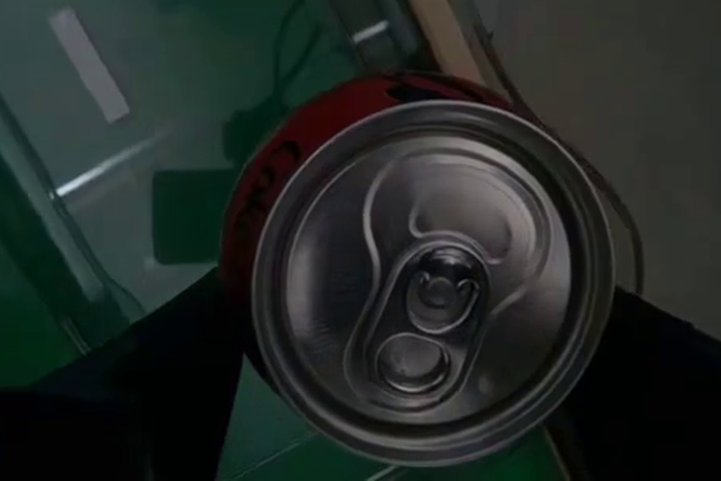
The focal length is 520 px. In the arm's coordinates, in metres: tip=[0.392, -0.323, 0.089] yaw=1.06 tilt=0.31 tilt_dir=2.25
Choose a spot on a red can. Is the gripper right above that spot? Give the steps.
Red can: pixel (434, 284)
Going straight down, the gripper lands at: (384, 287)
Error right in the picture ≈ 0.000 m
Error up in the picture ≈ 0.008 m
Picture right, in the arm's axes = (cos(yaw), sin(yaw)) = (cos(1.06), sin(1.06)) = (0.489, 0.872)
Picture up, in the arm's axes = (-sin(yaw), cos(yaw)) = (-0.872, 0.489)
Move = error right * picture right + error up * picture up = 0.000 * (0.489, 0.872) + 0.008 * (-0.872, 0.489) = (-0.007, 0.004) m
Target = tip + move = (0.392, -0.323) + (-0.007, 0.004) = (0.385, -0.319) m
Distance to move = sqrt((-0.007)^2 + 0.004^2) = 0.008 m
Lined up (within 0.02 m)? 0.008 < 0.02, so yes
